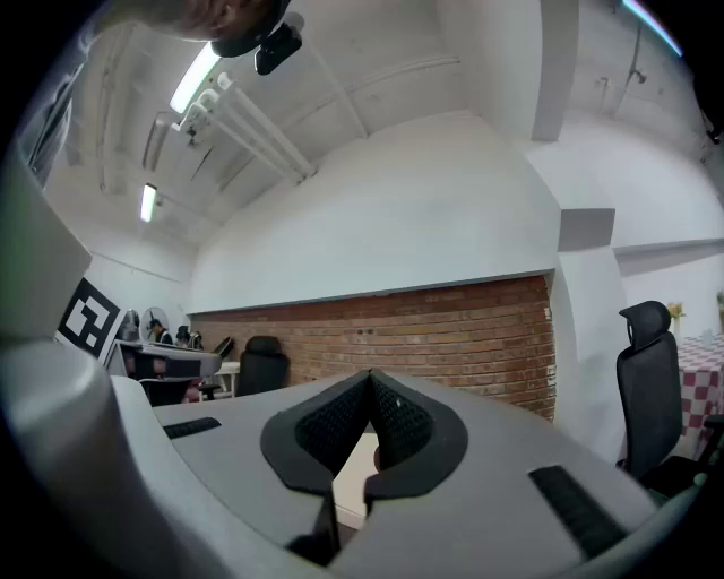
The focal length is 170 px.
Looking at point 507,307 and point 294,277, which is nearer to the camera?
point 507,307

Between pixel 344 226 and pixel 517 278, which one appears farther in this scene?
pixel 344 226

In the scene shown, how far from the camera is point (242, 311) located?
1.72 meters

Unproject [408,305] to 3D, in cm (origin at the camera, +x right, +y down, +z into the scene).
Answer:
(22.4, 10.3, 98.5)

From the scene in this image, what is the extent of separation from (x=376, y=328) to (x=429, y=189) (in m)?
0.94

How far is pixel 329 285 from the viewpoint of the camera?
108.9 centimetres

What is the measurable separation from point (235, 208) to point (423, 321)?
10.470 feet

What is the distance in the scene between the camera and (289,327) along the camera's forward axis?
1.34 m

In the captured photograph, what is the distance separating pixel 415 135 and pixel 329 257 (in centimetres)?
128.1

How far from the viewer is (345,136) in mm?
1393

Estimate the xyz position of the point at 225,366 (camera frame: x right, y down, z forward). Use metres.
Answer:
(-1.441, 0.780, 1.299)

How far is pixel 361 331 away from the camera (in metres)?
1.07

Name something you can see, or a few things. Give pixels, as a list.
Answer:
- folder (353, 476)

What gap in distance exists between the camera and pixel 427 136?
1.09m

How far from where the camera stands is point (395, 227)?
3.247 ft

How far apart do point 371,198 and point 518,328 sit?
1214 mm

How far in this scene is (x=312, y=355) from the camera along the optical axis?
1172 millimetres

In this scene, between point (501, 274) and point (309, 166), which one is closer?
point (501, 274)
